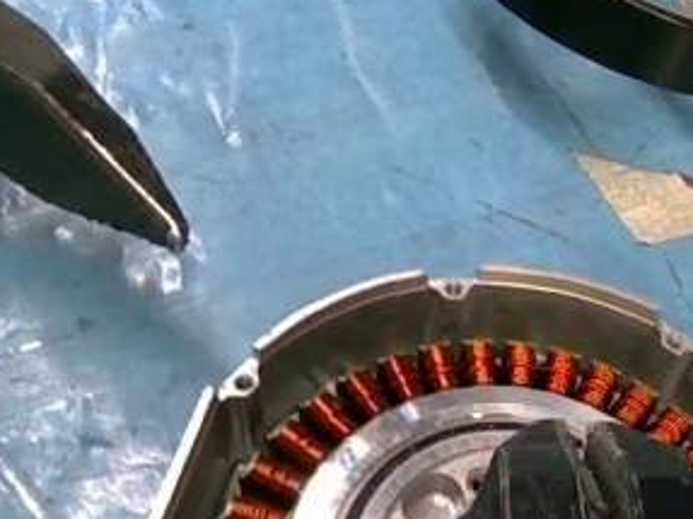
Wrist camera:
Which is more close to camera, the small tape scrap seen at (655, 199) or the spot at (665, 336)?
spot at (665, 336)

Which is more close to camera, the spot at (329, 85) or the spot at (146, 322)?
spot at (146, 322)

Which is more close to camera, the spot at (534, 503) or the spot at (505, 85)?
spot at (534, 503)

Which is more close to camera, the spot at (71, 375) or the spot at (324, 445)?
spot at (324, 445)

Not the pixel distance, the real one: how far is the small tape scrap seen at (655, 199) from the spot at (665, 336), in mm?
69

